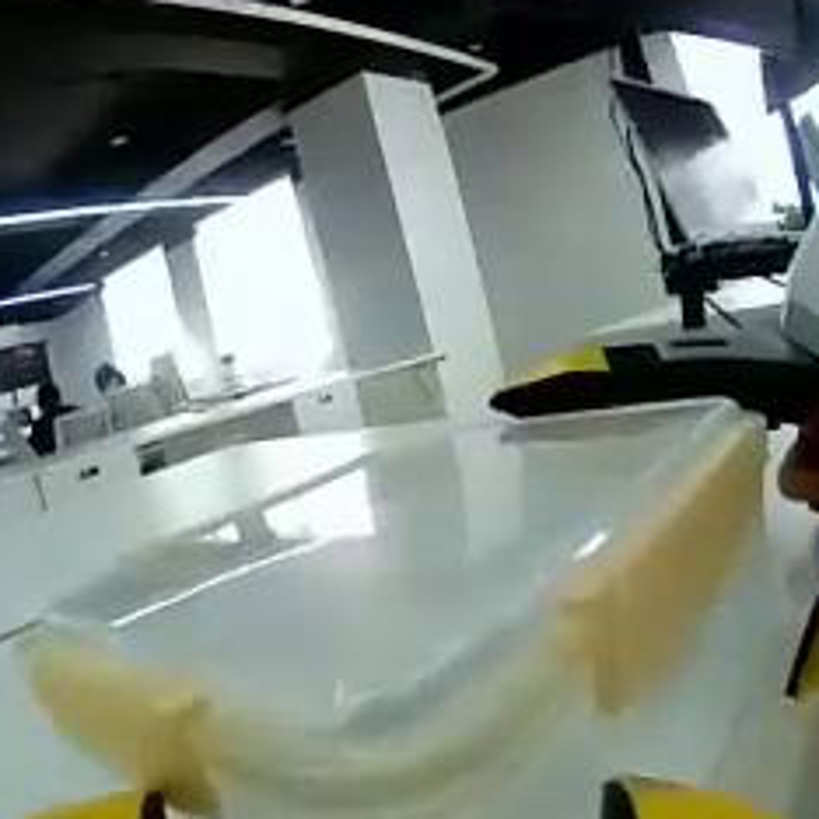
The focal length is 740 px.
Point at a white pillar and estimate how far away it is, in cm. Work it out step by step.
Pixel: (379, 194)
Endpoints: (321, 269), (467, 231)
Size in pixels = √((467 − 321)² + (269 − 231)²) = 151 px
Actual size ≈ 96.4 cm
Depth = focal length × actual size / size in pixels = 740 × 96.4 / 151 = 472.4 cm
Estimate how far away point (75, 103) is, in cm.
364.9
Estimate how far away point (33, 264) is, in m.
5.773
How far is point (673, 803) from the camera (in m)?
0.092
